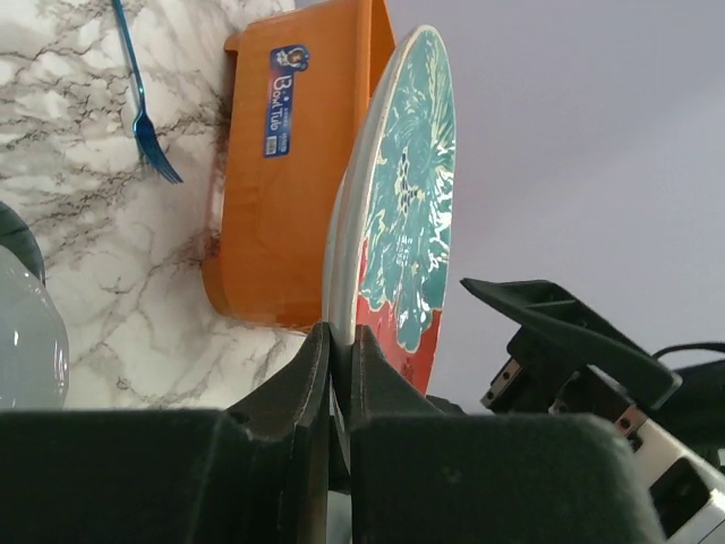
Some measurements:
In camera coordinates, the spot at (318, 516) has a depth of eight centimetres.
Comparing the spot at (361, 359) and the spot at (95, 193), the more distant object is the spot at (95, 193).
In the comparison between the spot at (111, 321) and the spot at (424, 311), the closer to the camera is the spot at (424, 311).
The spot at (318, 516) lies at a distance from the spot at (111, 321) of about thirty centimetres.
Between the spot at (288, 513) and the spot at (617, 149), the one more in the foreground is the spot at (288, 513).
